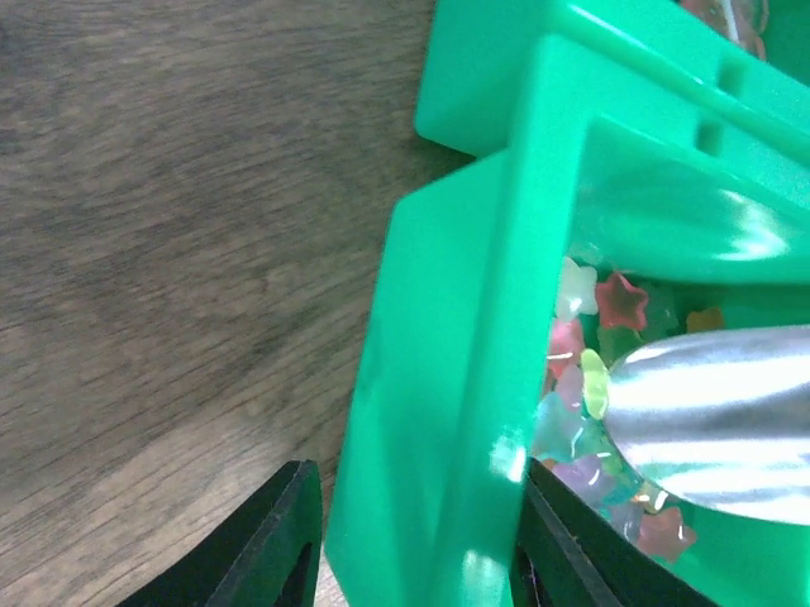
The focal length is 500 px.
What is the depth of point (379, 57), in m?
0.141
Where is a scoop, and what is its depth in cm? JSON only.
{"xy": [706, 414], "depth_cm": 14.6}
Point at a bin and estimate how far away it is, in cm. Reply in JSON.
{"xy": [671, 176], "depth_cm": 8.8}
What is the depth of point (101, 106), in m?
0.115
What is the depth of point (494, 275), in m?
0.070
